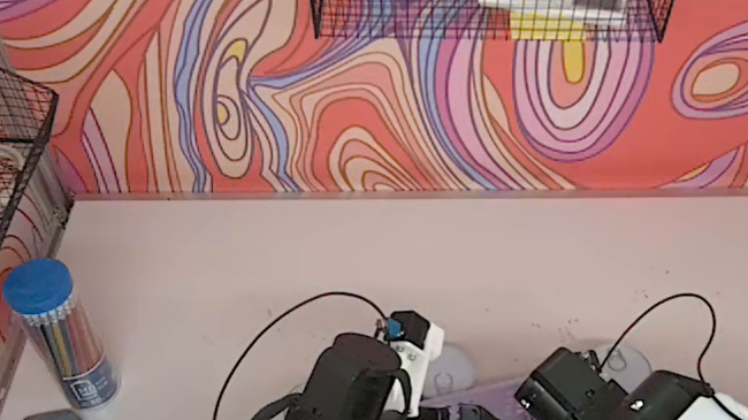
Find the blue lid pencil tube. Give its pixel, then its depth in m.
(92, 380), 0.971 m
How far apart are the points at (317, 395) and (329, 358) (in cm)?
3.1
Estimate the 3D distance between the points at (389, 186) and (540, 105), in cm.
25.6
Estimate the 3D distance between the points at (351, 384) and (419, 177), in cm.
67.0
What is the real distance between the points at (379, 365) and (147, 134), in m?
0.69
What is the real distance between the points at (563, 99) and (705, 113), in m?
0.20
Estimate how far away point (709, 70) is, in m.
1.11
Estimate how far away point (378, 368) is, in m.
0.64
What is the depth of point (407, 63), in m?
1.11
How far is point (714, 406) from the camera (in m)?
0.60
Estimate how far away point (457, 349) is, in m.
1.00
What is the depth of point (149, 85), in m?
1.12
